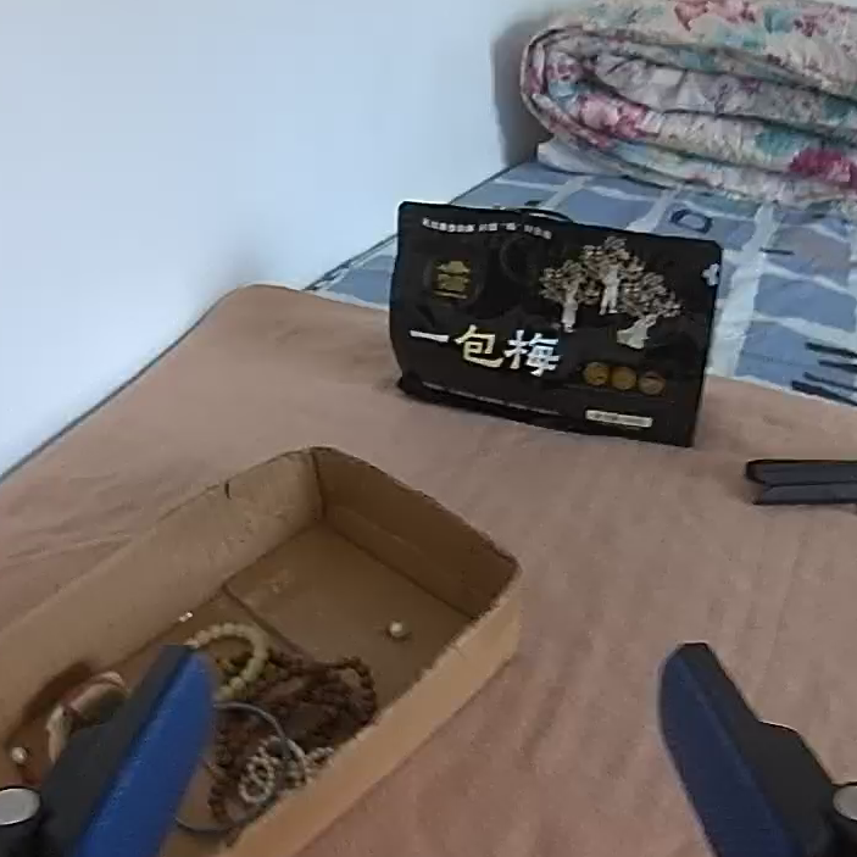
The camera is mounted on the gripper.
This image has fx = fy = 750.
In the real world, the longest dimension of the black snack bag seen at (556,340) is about 23.3 cm.
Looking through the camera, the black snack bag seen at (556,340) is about 51.8 cm away.
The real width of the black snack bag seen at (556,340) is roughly 15.1 cm.
